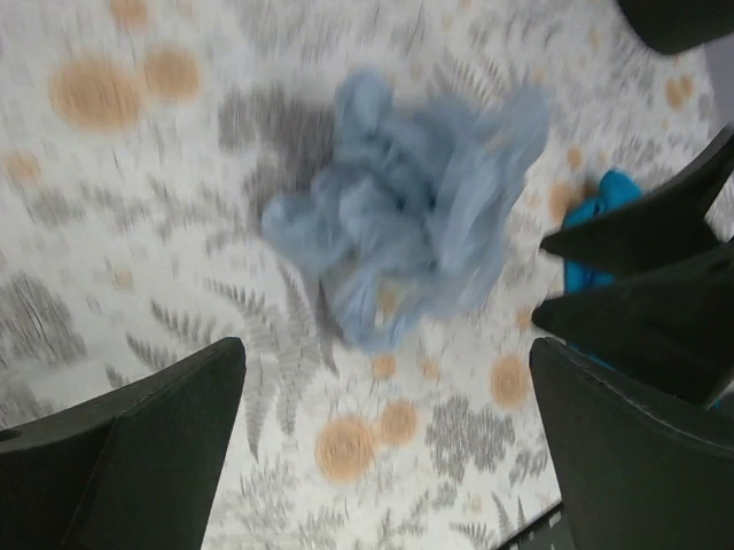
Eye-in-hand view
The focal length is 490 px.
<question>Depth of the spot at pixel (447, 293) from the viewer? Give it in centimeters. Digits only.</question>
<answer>25.3</answer>
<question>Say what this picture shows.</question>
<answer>A crumpled grey-blue piece of thin material lies on a leaf-patterned surface, with dark gripper fingers around the edges of the view.</answer>
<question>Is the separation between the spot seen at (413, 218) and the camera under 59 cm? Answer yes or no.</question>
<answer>yes</answer>
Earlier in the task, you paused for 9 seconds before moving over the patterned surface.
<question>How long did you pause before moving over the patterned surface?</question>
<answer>You paused for 9 seconds.</answer>
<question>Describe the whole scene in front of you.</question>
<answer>A crumpled, translucent grey-blue item lies on a pale surface printed with grey fern leaves and tan round shapes. Dark gripper parts come in from the lower left and the right side of the view. Something bright teal is partly hidden behind the dark parts on the right.</answer>
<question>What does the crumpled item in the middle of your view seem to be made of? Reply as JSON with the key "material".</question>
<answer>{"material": "thin, soft fabric or film"}</answer>
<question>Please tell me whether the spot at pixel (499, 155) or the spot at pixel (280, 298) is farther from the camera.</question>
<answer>spot at pixel (280, 298)</answer>
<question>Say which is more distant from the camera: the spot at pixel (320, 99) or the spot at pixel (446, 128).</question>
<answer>spot at pixel (320, 99)</answer>
